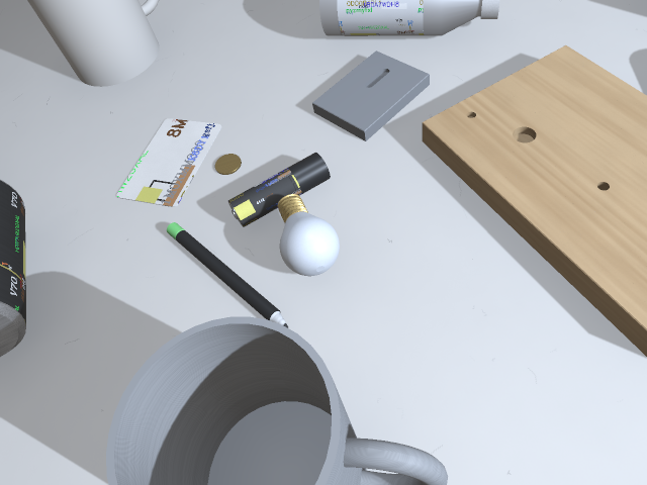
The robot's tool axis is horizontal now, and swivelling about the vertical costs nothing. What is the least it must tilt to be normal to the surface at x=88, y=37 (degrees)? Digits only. 0
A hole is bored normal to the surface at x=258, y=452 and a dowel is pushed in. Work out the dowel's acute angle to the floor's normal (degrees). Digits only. 0
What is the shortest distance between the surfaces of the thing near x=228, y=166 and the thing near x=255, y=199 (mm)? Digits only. 36
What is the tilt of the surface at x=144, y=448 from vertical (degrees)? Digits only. 0
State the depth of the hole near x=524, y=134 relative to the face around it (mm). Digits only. 6
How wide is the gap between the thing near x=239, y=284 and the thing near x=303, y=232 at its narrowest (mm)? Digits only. 23
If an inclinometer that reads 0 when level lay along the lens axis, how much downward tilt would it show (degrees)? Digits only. 55
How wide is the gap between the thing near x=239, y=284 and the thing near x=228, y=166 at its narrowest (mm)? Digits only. 53
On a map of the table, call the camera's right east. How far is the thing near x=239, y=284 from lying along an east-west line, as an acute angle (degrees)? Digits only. 44
